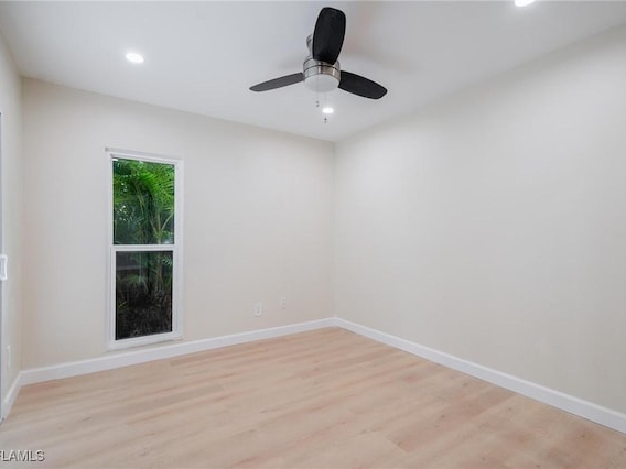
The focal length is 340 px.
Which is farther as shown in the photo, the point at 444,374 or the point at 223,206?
the point at 223,206

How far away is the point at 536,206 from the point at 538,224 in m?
0.14

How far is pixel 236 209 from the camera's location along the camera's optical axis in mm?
3875

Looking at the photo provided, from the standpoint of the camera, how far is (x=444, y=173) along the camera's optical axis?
10.5ft

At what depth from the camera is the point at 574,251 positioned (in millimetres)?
2303

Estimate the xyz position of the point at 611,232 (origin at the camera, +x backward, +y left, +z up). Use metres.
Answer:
(-2.13, -1.93, 0.01)

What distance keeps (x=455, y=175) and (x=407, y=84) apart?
0.94 m

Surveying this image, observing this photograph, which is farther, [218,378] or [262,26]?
[218,378]

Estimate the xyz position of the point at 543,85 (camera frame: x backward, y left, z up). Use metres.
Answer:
(-2.46, -1.72, 1.11)

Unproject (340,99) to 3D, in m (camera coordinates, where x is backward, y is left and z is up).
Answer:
(-3.24, -0.26, 1.30)

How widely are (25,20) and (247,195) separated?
2263 millimetres

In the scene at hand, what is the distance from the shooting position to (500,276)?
8.97ft

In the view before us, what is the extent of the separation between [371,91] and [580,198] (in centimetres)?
163

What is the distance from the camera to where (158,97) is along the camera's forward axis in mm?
3217

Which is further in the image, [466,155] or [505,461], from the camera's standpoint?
[466,155]

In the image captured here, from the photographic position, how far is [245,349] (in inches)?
144

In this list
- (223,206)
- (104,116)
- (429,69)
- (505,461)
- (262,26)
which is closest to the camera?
(505,461)

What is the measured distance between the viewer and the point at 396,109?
3.50m

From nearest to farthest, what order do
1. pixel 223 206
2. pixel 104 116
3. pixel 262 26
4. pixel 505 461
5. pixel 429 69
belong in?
pixel 505 461, pixel 262 26, pixel 429 69, pixel 104 116, pixel 223 206

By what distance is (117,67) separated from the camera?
2.67 meters

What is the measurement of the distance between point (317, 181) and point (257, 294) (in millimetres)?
1682

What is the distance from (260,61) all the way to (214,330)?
273cm

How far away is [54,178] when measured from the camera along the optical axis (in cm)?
296
